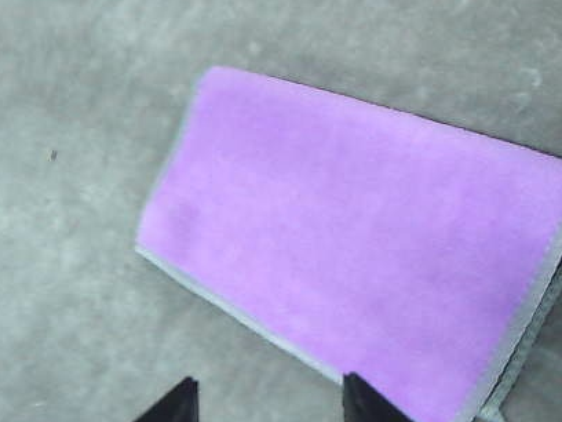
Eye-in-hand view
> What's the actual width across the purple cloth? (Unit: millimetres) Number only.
127
